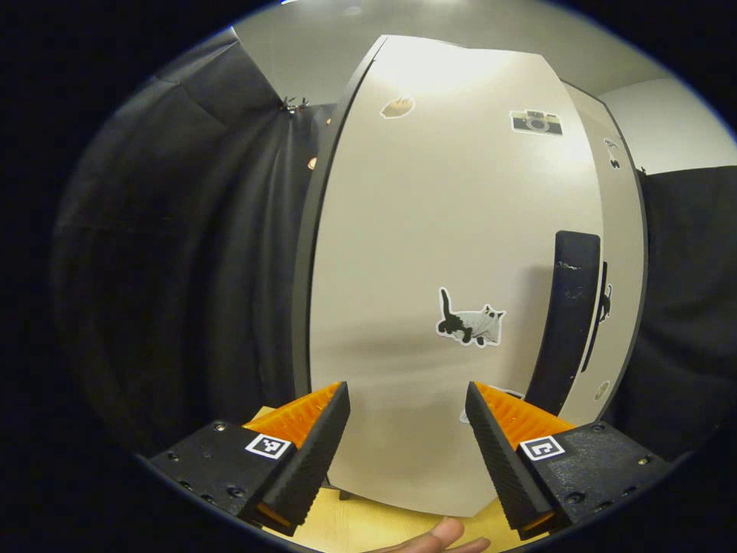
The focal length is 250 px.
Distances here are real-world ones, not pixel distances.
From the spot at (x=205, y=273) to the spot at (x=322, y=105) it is 0.900 m.
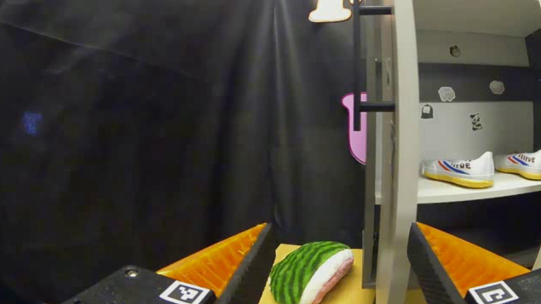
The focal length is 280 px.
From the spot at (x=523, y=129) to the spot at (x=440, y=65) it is 0.347 m.
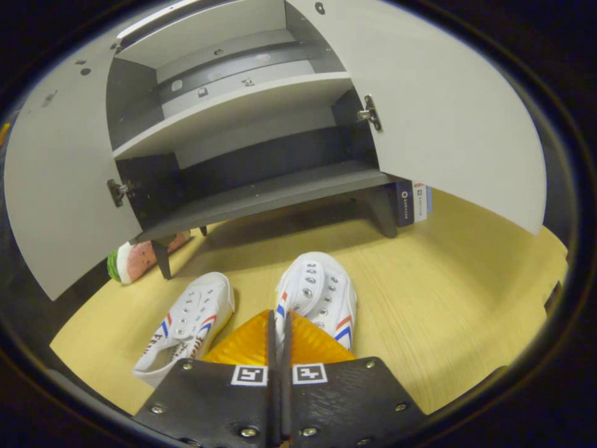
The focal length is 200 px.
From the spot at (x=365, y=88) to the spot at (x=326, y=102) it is 0.193 m.
